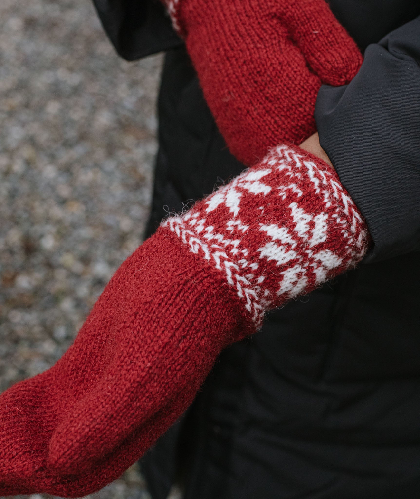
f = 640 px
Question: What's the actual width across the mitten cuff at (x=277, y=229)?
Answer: 3.5 inches

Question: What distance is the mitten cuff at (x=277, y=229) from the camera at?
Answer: 15.8 inches

